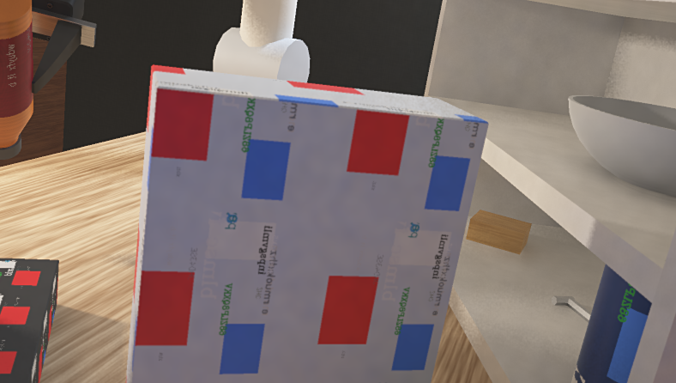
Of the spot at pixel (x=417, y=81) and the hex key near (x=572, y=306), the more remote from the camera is the spot at pixel (x=417, y=81).
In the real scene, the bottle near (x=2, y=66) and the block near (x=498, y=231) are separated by 19.2 in, point to point.
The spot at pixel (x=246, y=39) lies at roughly 33.2 in from the camera.
